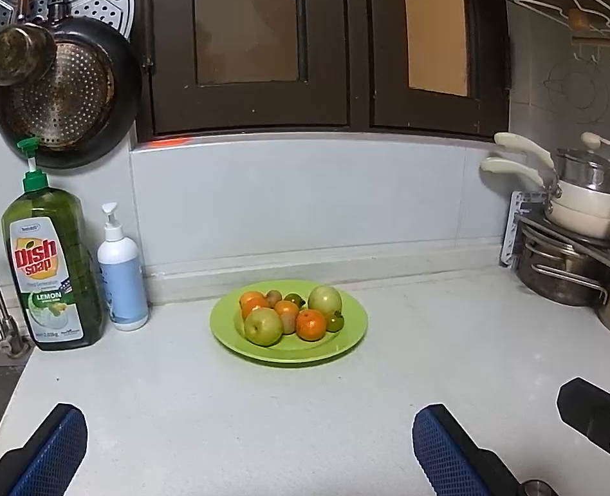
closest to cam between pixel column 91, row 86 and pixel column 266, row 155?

pixel column 91, row 86

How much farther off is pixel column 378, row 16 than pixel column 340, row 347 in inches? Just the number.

5.9

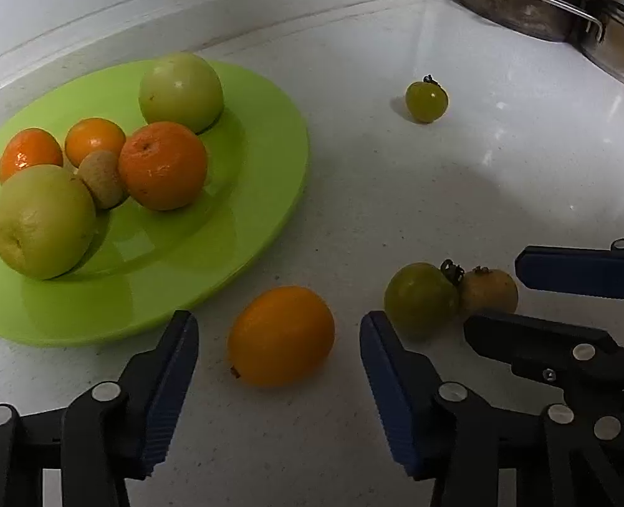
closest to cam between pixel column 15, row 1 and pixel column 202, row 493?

pixel column 202, row 493

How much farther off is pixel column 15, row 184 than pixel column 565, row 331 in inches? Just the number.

1.0

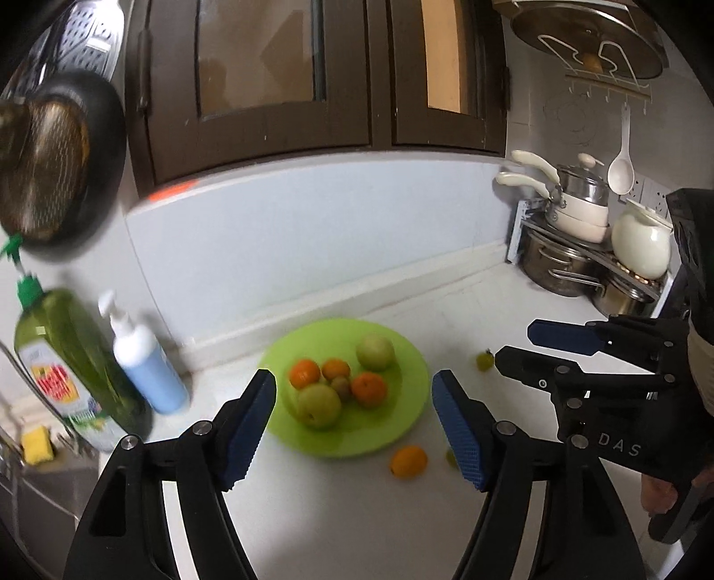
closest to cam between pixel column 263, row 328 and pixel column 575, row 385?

pixel column 575, row 385

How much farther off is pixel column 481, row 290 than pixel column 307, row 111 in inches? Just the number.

7.5

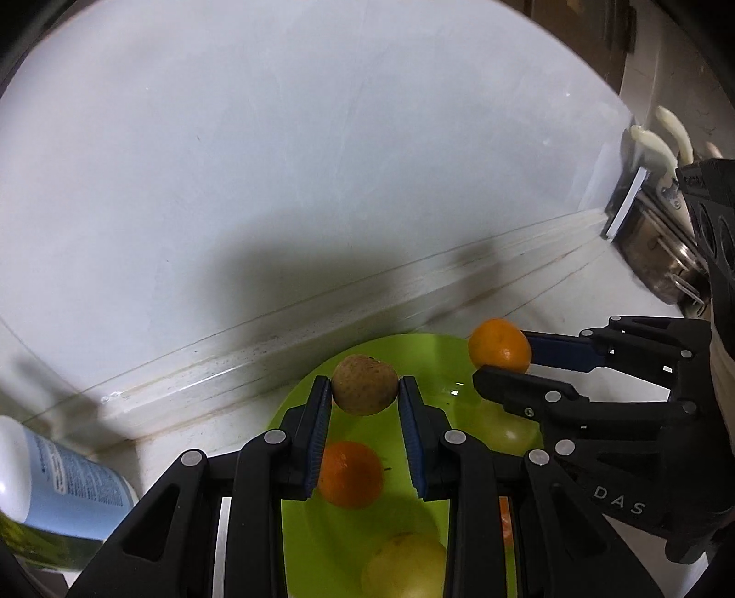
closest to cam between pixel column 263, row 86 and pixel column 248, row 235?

pixel column 263, row 86

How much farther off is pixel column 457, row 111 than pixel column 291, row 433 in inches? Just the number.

1.3

